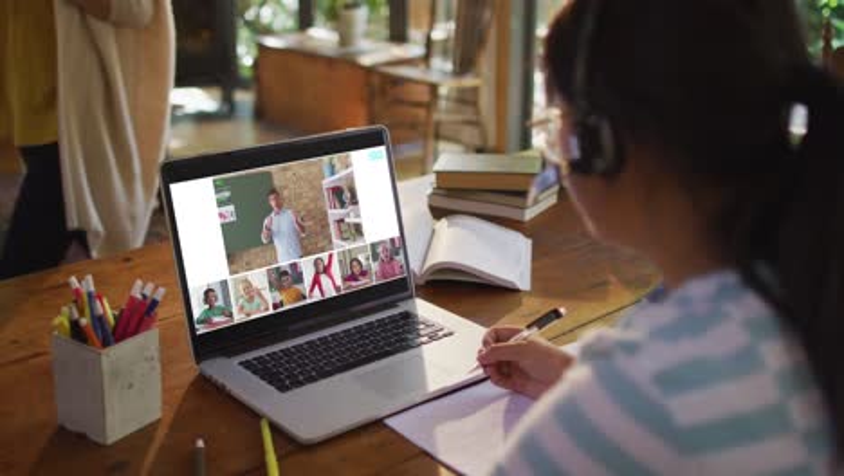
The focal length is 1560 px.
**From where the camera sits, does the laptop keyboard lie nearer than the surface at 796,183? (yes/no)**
No

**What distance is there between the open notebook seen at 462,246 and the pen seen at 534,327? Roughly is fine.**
Roughly 0.3 m in a straight line.

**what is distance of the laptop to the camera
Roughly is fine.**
Its depth is about 1.7 m.

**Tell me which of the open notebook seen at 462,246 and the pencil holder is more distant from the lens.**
My answer is the open notebook.

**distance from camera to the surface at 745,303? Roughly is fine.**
I'd estimate 1.2 m.

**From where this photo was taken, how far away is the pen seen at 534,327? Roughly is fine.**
I'd say 1.7 m.

